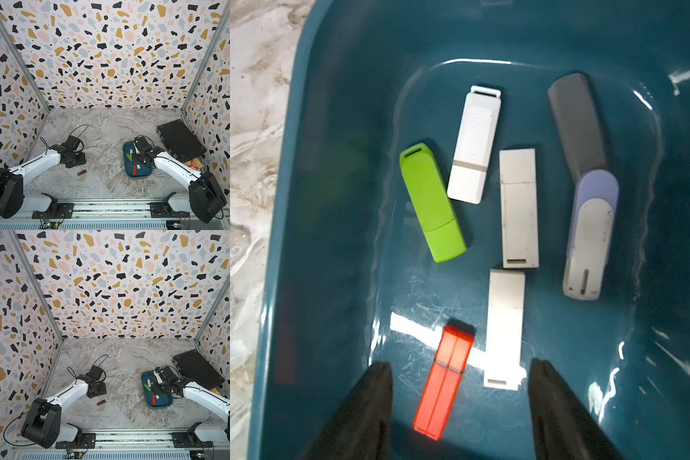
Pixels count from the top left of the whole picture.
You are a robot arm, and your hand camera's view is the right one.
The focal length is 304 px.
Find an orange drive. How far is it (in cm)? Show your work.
Position in the image: (443, 385)
Opposite edges: (426, 436), (460, 328)
Apparent span = √((460 - 426)² + (436 - 328)²) = 113 px
Actual span ≈ 5.8 cm
Distance = focal length × actual span / apparent span = 304 × 5.8 / 113 = 15.6 cm
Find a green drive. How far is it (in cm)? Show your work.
Position in the image: (433, 201)
Opposite edges: (414, 209), (447, 196)
Apparent span = √((447 - 414)² + (209 - 196)²) = 35 px
Actual span ≈ 1.8 cm
Distance = focal length × actual span / apparent span = 304 × 1.8 / 35 = 15.6 cm
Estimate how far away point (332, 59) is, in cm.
11.4
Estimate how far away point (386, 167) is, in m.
0.16
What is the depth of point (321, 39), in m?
0.11
